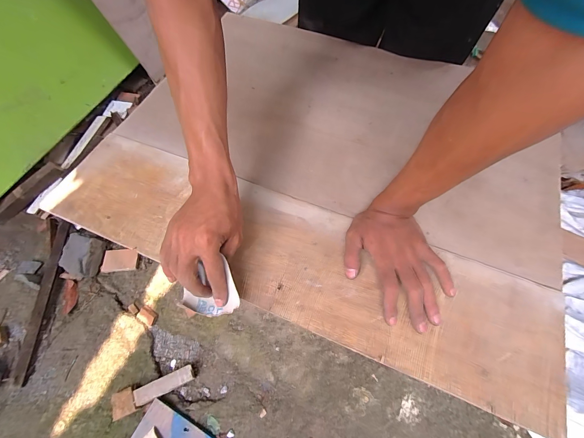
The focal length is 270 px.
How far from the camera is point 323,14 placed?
55.5 centimetres

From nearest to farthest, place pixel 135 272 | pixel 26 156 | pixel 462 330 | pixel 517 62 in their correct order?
1. pixel 517 62
2. pixel 462 330
3. pixel 135 272
4. pixel 26 156

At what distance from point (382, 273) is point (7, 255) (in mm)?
1314

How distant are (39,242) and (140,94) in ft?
2.63

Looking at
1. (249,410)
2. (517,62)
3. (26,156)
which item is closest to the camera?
(517,62)

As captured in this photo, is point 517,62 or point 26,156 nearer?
point 517,62

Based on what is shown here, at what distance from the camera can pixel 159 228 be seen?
40.3cm

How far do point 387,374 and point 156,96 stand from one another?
92.1 cm

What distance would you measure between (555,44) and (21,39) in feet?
5.32

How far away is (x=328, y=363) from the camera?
81.0 cm

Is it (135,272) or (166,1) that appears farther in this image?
(135,272)

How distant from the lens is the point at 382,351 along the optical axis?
321mm

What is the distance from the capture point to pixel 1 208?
99.6cm

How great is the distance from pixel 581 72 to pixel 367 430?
0.88 meters

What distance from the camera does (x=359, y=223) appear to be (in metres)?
0.37

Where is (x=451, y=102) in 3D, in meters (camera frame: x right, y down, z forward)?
(0.133, -0.097, 0.225)

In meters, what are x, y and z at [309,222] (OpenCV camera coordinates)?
(0.026, 0.005, 0.407)

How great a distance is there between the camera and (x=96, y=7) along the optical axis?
4.025 ft

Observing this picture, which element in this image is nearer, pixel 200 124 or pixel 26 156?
pixel 200 124

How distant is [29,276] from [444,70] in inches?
51.07

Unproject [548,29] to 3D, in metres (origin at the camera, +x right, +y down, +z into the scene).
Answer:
(0.147, -0.109, 0.156)

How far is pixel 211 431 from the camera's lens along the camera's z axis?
0.74 metres

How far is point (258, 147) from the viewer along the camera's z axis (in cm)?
46.5
